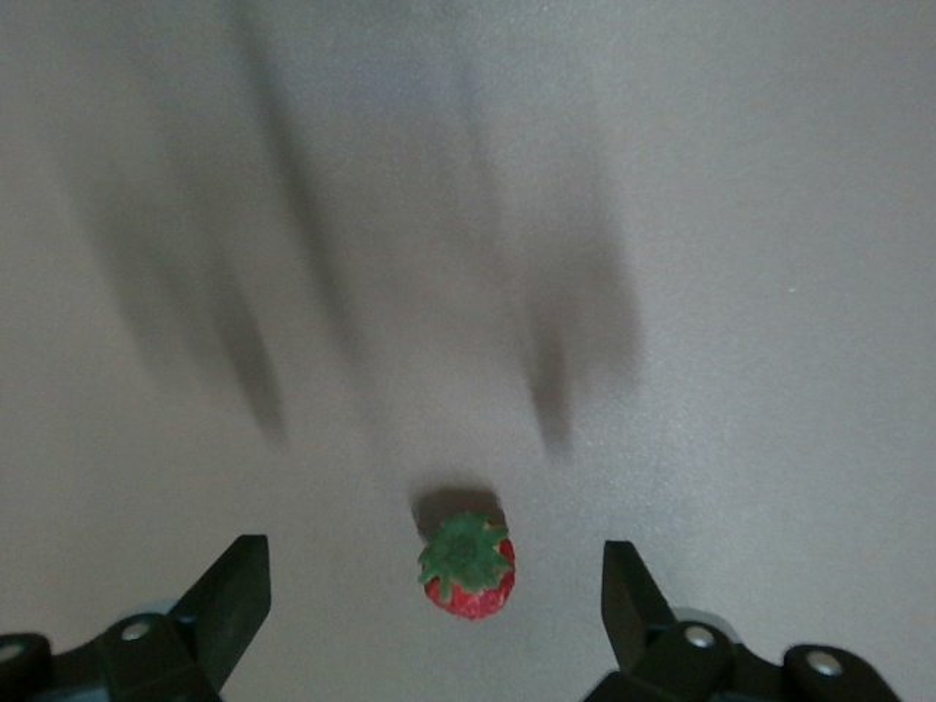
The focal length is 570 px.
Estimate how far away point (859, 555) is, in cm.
19.2
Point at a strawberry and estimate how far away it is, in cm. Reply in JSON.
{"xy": [465, 562], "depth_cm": 18.6}
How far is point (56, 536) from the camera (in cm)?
20.9
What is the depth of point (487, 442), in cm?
18.7
